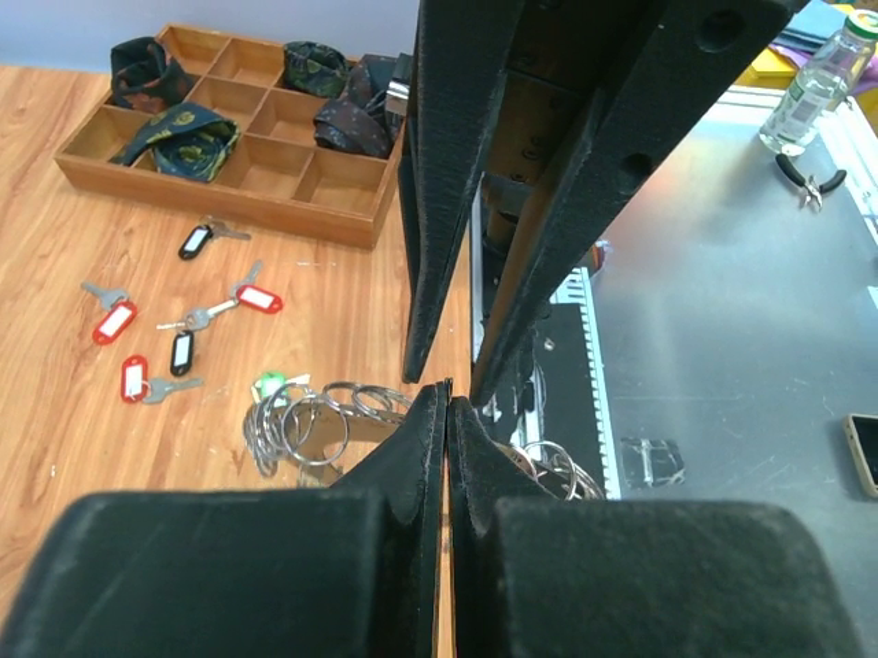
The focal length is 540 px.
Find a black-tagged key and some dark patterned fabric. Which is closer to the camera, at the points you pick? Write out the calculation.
Black-tagged key: at (184, 342), depth ≈ 50.4 cm
Dark patterned fabric: at (151, 81), depth ≈ 60.1 cm
Compare the depths: 50.4 < 60.1
Closer to the camera: black-tagged key
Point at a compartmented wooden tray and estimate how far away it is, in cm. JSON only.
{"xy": [284, 184], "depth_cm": 62.0}
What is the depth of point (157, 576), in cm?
3.1
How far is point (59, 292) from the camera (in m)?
0.526
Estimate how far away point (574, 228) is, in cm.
13.3
